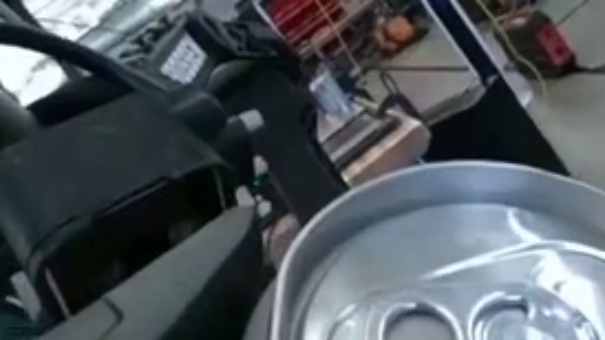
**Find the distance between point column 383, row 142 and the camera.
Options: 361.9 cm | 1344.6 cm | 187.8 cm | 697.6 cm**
187.8 cm

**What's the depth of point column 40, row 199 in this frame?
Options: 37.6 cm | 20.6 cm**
20.6 cm

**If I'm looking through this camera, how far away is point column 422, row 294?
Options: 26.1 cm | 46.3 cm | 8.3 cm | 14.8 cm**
8.3 cm

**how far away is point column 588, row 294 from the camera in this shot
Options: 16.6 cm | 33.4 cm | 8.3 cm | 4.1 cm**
8.3 cm

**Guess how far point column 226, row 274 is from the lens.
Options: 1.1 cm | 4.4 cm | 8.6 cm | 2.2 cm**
8.6 cm

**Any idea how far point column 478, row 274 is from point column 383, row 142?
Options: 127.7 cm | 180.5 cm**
180.5 cm

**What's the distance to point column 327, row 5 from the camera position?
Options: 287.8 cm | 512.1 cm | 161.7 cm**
512.1 cm

